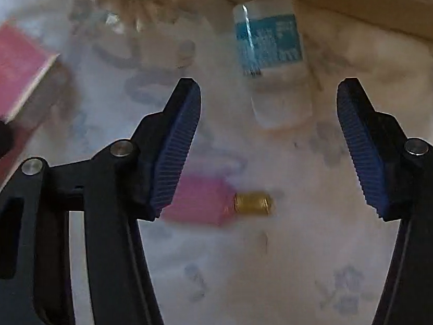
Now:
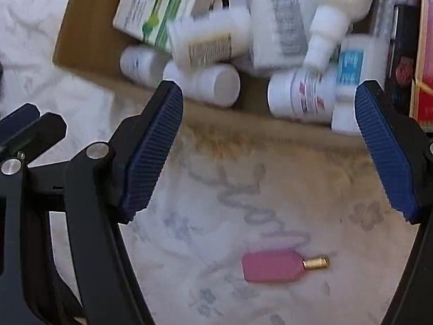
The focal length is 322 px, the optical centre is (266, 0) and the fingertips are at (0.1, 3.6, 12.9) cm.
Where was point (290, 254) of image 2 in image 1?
[218, 184]
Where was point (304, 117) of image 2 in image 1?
out of view
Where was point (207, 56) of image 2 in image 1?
out of view
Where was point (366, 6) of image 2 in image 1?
out of view
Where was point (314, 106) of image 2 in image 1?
out of view
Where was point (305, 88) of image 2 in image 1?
out of view
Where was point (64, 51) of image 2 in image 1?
out of view
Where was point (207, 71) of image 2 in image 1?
out of view
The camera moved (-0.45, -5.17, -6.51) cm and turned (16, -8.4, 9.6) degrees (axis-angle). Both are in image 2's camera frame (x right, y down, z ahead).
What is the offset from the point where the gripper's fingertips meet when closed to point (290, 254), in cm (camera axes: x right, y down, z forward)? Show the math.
Same point in image 1: (218, 184)
Lens distortion: too large to triangulate
Estimated depth ~ 17.5 cm
Right of the camera ~ 1.7 cm
Down from the camera ~ 17.9 cm
Offset = (right, down, depth) - fingertips = (1.7, 17.9, 17.5) - (0.1, 3.6, 12.9) = (1.6, 14.3, 4.6) cm
Would the fingertips close on that exact spot? no
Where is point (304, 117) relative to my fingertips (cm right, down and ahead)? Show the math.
Same point in image 1: out of view, so can't triangulate
Estimated depth ~ 19.2 cm
Right of the camera ~ 2.3 cm
Down from the camera ~ 7.4 cm
Offset = (right, down, depth) - fingertips = (2.3, 7.4, 19.2) - (0.1, 3.6, 12.9) = (2.2, 3.8, 6.3) cm
Would the fingertips close on that exact spot? no
